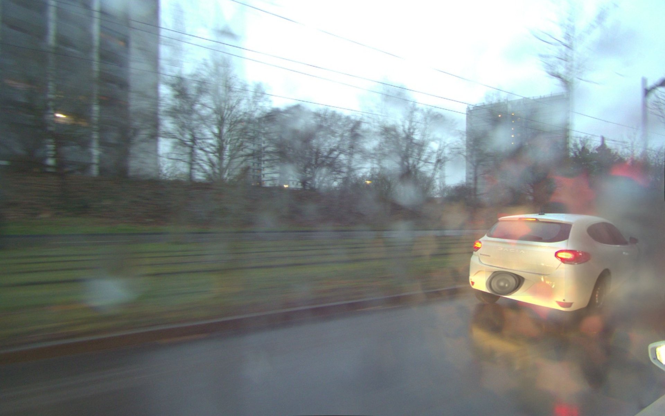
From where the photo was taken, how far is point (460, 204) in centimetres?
4075

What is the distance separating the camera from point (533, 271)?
4.09 meters

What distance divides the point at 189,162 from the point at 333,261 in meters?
27.4

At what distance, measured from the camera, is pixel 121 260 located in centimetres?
852

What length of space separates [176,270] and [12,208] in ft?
62.4

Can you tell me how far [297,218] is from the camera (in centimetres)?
2722

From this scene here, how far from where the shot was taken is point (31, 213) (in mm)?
19342

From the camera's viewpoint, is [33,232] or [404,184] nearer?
[33,232]

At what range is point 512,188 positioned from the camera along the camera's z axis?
176ft

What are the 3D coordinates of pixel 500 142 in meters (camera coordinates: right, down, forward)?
(11.47, -4.52, 23.64)

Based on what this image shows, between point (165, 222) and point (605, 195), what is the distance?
75.3 meters

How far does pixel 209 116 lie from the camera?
518 centimetres

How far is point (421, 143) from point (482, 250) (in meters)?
35.8

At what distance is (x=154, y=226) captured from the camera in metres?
21.0

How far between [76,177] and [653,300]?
29.6 m

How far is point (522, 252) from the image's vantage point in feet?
13.7

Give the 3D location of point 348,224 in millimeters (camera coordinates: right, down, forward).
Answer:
(1123, 1129, 28260)

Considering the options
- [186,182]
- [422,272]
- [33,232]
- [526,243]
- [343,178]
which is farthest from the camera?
[343,178]

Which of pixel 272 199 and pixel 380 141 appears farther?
pixel 272 199

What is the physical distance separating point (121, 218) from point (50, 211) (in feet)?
11.8

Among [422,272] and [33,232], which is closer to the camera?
[422,272]

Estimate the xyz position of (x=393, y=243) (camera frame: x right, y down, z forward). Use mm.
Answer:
(2375, 1294, 13815)

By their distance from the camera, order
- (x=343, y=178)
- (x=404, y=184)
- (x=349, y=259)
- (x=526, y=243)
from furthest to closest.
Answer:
(x=404, y=184), (x=343, y=178), (x=349, y=259), (x=526, y=243)
